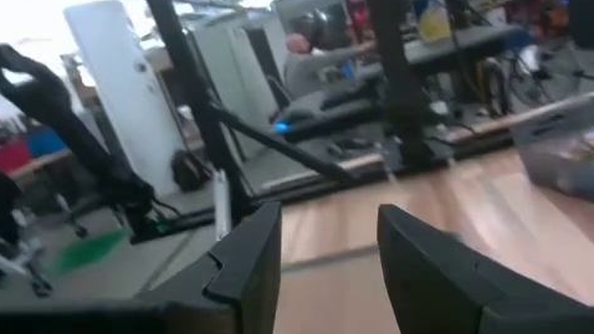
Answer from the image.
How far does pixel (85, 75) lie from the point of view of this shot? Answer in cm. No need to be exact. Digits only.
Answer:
386
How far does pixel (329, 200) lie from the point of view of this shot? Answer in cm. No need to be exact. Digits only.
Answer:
76
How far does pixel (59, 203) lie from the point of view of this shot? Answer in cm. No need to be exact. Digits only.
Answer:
419
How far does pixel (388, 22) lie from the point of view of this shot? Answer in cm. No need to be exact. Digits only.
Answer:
61
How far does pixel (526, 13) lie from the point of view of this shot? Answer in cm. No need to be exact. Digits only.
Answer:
403
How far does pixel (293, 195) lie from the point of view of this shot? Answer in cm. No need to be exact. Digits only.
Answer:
81
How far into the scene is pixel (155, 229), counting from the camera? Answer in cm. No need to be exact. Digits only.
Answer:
90
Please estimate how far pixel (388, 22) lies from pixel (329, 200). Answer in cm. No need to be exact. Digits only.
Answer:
33
